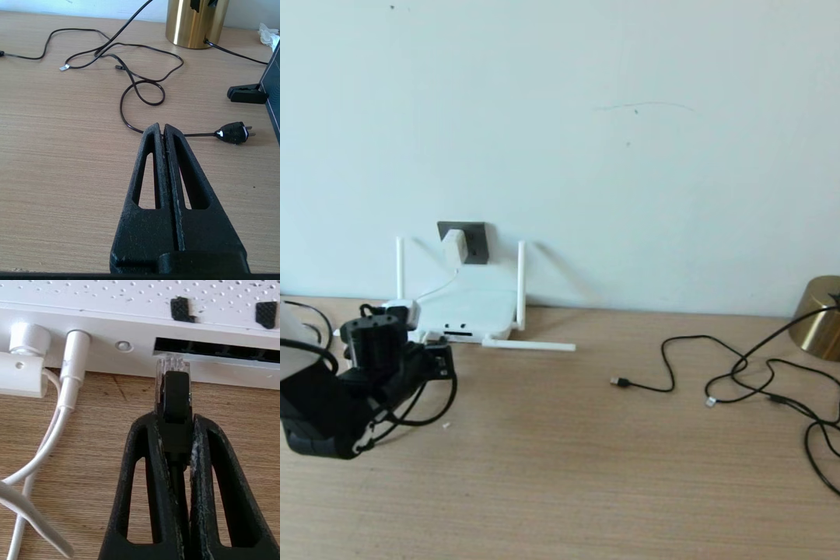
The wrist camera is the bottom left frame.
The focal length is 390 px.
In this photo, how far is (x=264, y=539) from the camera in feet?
0.268

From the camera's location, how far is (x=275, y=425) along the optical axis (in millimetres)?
164

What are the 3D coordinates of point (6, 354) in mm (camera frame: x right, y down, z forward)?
(-46, -22, 137)

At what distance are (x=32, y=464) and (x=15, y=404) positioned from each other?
4.1cm

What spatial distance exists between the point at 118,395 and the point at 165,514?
0.083 metres

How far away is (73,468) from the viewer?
149 millimetres

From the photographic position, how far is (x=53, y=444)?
0.428ft

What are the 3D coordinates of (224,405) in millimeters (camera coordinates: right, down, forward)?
(36, -6, 166)

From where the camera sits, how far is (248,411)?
166 mm

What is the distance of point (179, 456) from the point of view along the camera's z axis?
0.370ft

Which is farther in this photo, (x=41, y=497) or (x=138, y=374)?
(x=138, y=374)

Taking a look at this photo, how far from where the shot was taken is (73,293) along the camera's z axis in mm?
140

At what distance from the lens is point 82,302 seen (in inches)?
5.44

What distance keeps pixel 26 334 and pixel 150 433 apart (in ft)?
0.201

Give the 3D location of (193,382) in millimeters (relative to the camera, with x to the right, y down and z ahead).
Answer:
(23, -16, 170)

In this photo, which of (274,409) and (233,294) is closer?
(233,294)

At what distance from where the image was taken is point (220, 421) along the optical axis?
0.162 m

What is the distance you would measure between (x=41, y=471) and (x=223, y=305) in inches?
3.54

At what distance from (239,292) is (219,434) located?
0.063m

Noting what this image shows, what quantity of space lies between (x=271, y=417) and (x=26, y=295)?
107mm
